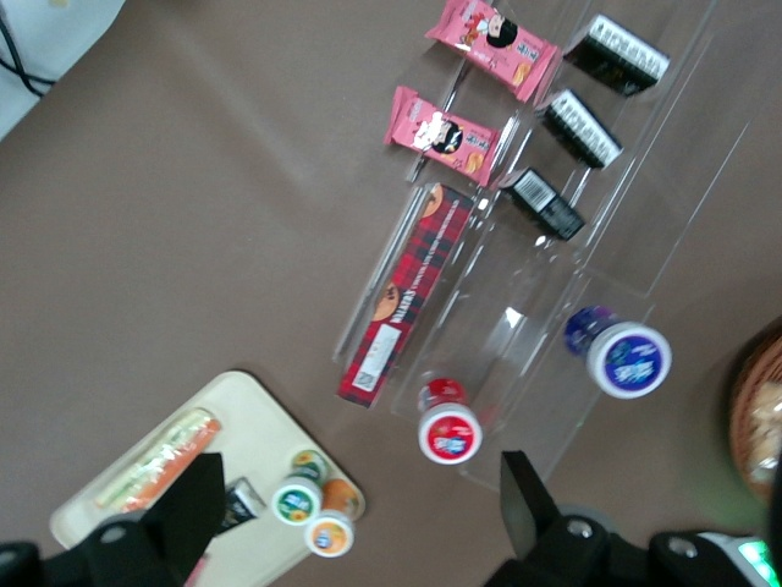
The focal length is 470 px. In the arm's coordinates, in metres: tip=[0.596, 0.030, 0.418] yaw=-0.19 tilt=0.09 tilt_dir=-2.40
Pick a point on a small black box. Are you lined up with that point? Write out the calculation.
Small black box: at (620, 60)
Where the gripper would land: (404, 285)
Gap right in the image ≈ 0.184 m
Gap up in the image ≈ 0.192 m
Image right, in the arm's axes = (cos(yaw), sin(yaw)) = (cos(-0.19), sin(-0.19)) = (0.982, -0.189)
Image up, in the arm's axes = (-sin(yaw), cos(yaw)) = (0.189, 0.982)
Move = gap right × image right + gap up × image up = 0.184 × (0.982, -0.189) + 0.192 × (0.189, 0.982) = (0.217, 0.154) m
New position = tip + move = (0.596, 0.030) + (0.217, 0.154) = (0.813, 0.184) m
Length of the move = √(0.217² + 0.154²) = 0.266 m
Lined up (within 0.02 m)? 0.266 ≥ 0.02, so no
